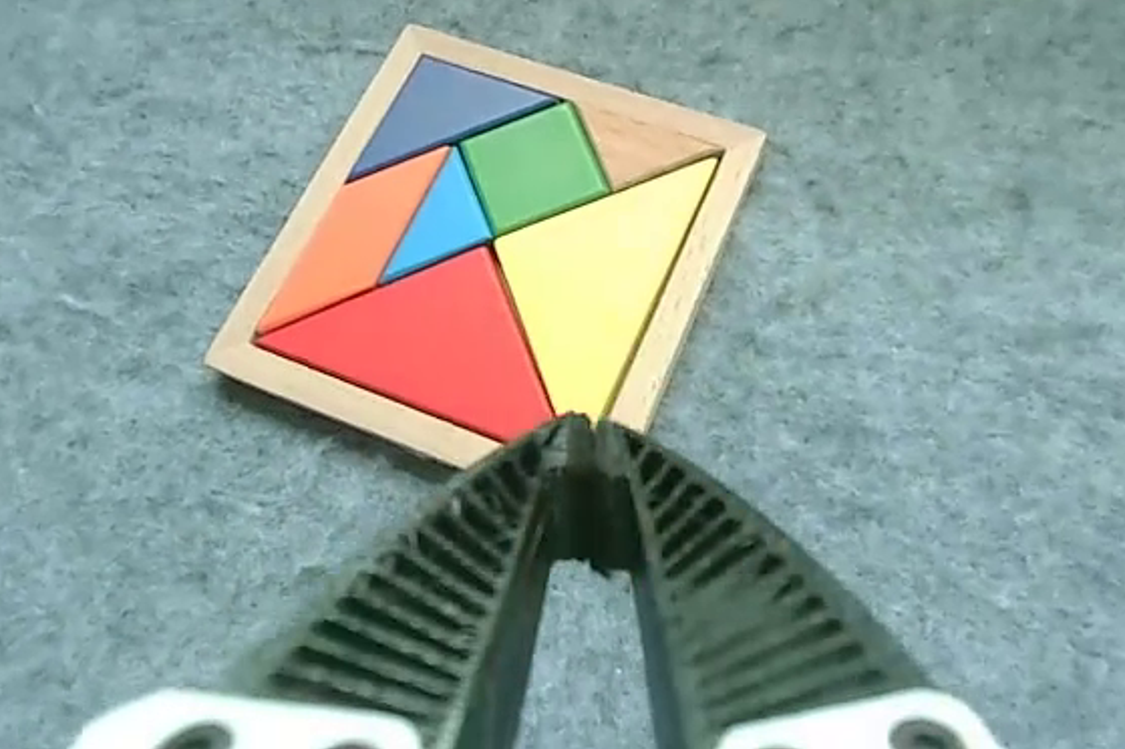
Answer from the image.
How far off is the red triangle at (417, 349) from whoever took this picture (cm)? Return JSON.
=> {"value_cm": 24.5}
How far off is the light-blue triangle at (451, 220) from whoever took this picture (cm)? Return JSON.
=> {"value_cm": 26.1}
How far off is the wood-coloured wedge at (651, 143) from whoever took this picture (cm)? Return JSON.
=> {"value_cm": 26.7}
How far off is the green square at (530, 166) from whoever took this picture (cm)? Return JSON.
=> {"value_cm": 26.5}
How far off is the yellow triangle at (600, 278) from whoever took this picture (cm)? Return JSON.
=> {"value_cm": 25.0}
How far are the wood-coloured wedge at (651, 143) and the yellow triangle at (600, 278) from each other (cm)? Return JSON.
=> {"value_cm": 4.5}
